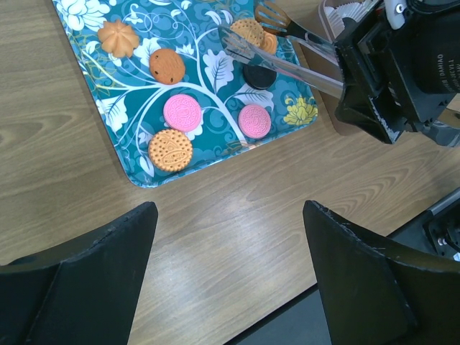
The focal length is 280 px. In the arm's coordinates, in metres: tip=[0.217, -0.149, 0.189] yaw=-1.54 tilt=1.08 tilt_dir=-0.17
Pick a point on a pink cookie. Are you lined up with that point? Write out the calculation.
Pink cookie: pixel (182, 109)
Spot straight below the gripper: (176, 215)
Gap right in the picture ≈ 0.004 m
Gap up in the picture ≈ 0.120 m
Picture right, in the arm's axes = (cos(yaw), sin(yaw)) = (cos(-1.54), sin(-1.54)) = (0.031, -1.000)
Picture up, in the arm's axes = (-sin(yaw), cos(yaw)) = (1.000, 0.031)
Move = gap right × picture right + gap up × picture up = 0.004 × (0.031, -1.000) + 0.120 × (1.000, 0.031) = (0.120, 0.000) m
Goal = tip + move = (0.217, -0.149) + (0.120, 0.000) = (0.337, -0.149) m
Distance to move = √(0.120² + 0.000²) = 0.120 m
Lined up (within 0.02 m)? 0.120 ≥ 0.02, so no
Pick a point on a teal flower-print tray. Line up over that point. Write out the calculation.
Teal flower-print tray: pixel (130, 98)
Spot straight below the gripper: (176, 215)
Gap right in the picture ≈ -0.054 m
Gap up in the picture ≈ 0.127 m
Picture right, in the arm's axes = (cos(yaw), sin(yaw)) = (cos(-1.54), sin(-1.54)) = (0.031, -1.000)
Picture up, in the arm's axes = (-sin(yaw), cos(yaw)) = (1.000, 0.031)
Move = gap right × picture right + gap up × picture up = -0.054 × (0.031, -1.000) + 0.127 × (1.000, 0.031) = (0.125, 0.058) m
Goal = tip + move = (0.217, -0.149) + (0.125, 0.058) = (0.342, -0.091) m
Distance to move = √(0.125² + 0.058²) = 0.138 m
Lined up before moving (within 0.02 m)? 0.138 ≥ 0.02, so no
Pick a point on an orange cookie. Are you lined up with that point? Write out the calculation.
Orange cookie: pixel (167, 64)
Spot straight below the gripper: (176, 215)
Gap right in the picture ≈ -0.017 m
Gap up in the picture ≈ 0.172 m
Picture right, in the arm's axes = (cos(yaw), sin(yaw)) = (cos(-1.54), sin(-1.54)) = (0.031, -1.000)
Picture up, in the arm's axes = (-sin(yaw), cos(yaw)) = (1.000, 0.031)
Move = gap right × picture right + gap up × picture up = -0.017 × (0.031, -1.000) + 0.172 × (1.000, 0.031) = (0.171, 0.022) m
Goal = tip + move = (0.217, -0.149) + (0.171, 0.022) = (0.388, -0.127) m
Distance to move = √(0.171² + 0.022²) = 0.172 m
Lined up (within 0.02 m)? 0.172 ≥ 0.02, so no
